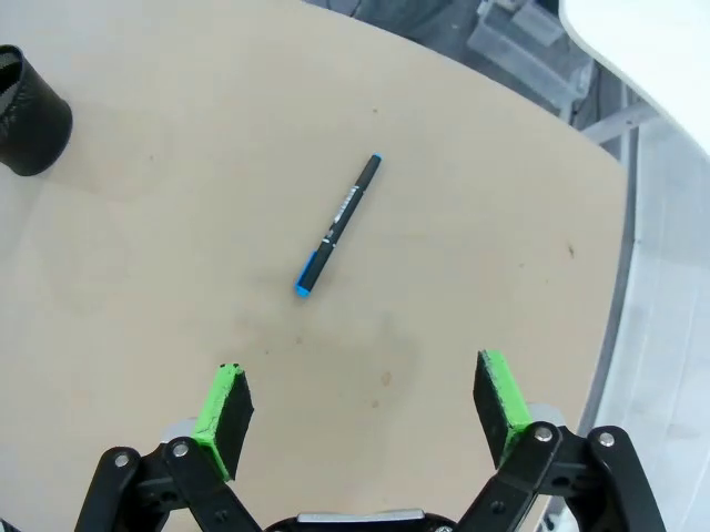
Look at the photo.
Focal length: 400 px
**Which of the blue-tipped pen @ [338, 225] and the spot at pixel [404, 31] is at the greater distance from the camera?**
The spot at pixel [404, 31].

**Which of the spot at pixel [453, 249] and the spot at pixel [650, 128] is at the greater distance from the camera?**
The spot at pixel [650, 128].

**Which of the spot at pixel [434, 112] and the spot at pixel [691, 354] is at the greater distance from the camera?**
The spot at pixel [691, 354].

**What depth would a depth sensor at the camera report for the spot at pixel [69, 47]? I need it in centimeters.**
About 28.1 cm.

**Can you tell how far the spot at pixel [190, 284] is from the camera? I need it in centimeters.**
About 29.5 cm.

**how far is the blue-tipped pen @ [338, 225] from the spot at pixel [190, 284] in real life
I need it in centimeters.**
About 12.6 cm.

